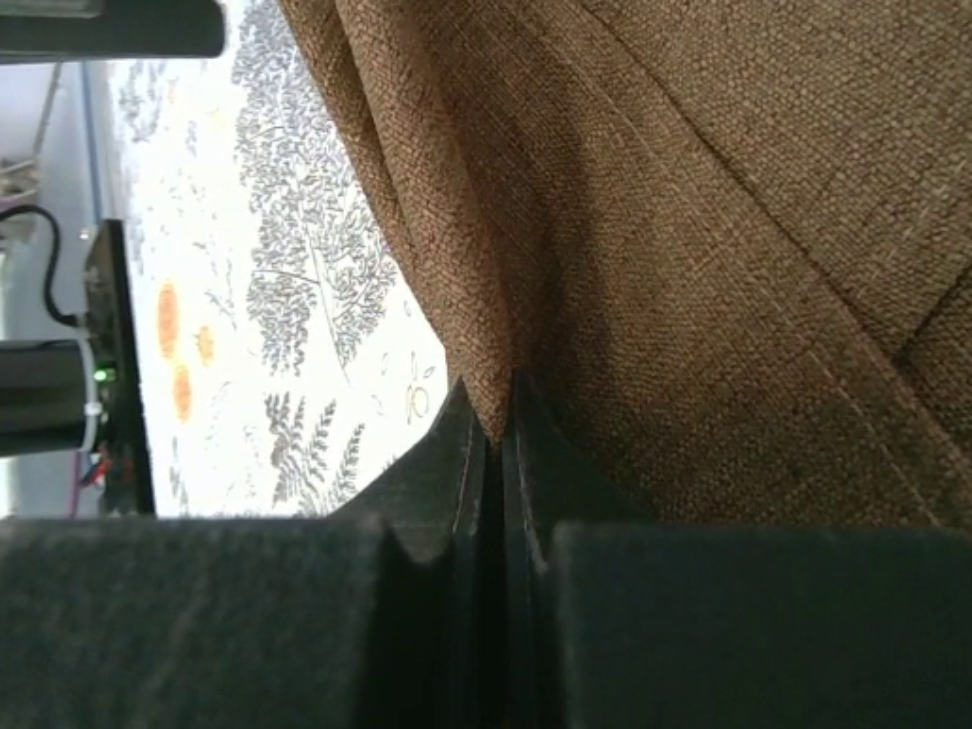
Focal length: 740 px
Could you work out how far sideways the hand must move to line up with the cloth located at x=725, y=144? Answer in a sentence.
I need to move sideways to line up with the cloth located at x=725, y=144, and the move is 3.5 cm to the right.
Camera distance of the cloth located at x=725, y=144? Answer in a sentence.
The distance between the lens and the cloth located at x=725, y=144 is 11.4 cm.
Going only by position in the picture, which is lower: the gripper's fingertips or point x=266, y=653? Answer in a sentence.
Point x=266, y=653 is lower in the picture.
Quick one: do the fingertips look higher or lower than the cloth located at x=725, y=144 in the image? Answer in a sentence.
The fingertips are lower in the image.
